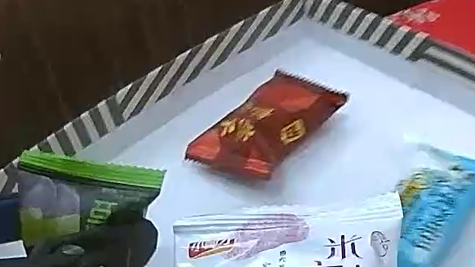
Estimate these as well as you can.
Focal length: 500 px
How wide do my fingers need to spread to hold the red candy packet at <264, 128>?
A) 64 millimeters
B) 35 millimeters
B
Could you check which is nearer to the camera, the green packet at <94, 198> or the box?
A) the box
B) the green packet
B
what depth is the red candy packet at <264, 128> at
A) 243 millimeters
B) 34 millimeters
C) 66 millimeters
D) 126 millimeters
A
